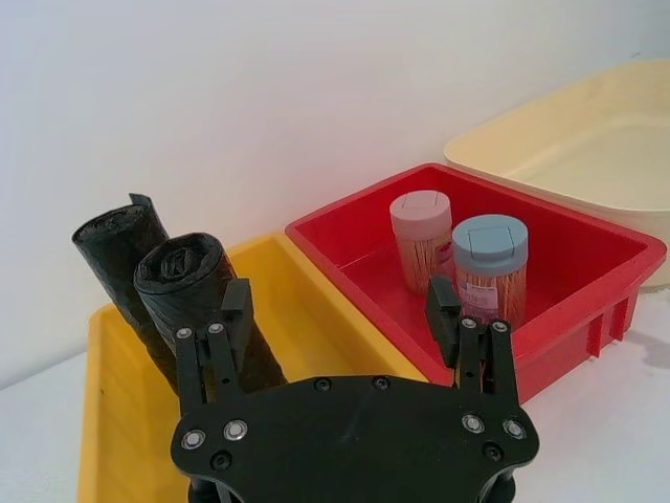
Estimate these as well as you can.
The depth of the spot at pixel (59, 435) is 334 millimetres.
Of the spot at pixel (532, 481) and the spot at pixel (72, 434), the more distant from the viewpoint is the spot at pixel (72, 434).
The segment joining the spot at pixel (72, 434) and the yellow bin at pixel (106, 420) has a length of 101 millimetres.
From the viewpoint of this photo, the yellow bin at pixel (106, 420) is 266 millimetres away.
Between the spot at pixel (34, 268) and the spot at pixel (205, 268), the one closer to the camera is the spot at pixel (205, 268).
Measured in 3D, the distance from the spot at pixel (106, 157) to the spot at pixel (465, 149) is 375 millimetres.
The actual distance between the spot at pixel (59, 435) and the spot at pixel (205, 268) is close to 267 millimetres.
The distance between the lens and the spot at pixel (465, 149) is 480 millimetres.
